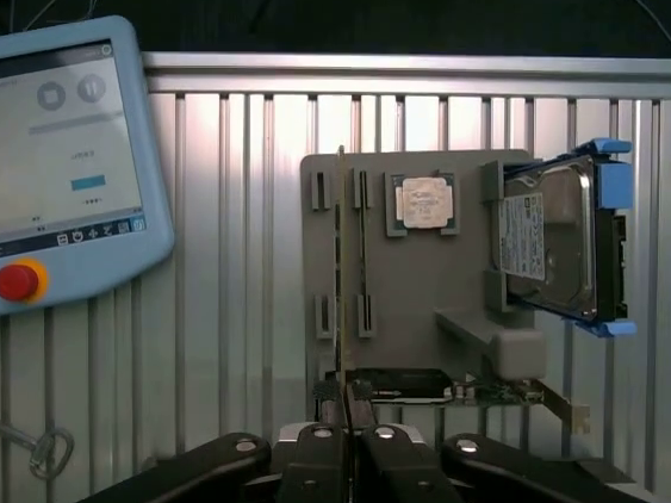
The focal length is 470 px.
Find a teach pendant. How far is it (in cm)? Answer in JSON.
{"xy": [39, 160], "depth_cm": 39.1}
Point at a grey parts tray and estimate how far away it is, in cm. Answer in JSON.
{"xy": [409, 303], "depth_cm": 42.0}
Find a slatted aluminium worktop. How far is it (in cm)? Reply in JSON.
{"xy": [230, 303], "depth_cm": 42.3}
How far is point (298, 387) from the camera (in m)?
0.424
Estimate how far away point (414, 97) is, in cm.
42.7
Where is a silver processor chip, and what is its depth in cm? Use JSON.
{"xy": [426, 203], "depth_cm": 40.6}
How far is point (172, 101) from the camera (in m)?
0.422
